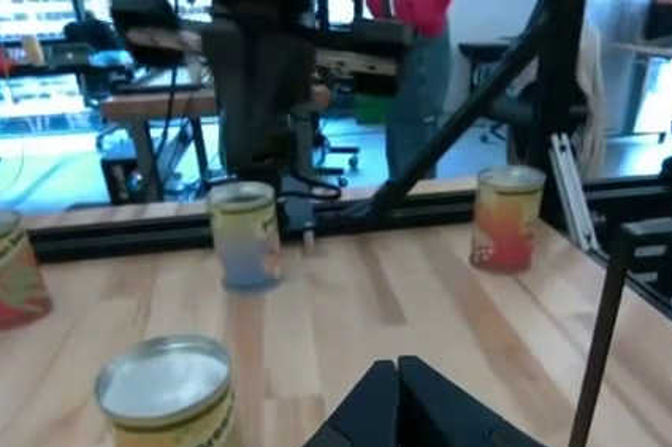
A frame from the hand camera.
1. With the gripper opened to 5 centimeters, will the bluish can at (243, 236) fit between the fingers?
No
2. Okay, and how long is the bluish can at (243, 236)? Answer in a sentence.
I make the bluish can at (243, 236) about 11 centimeters.
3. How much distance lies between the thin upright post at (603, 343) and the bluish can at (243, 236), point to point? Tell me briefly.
Just about 36 centimeters.
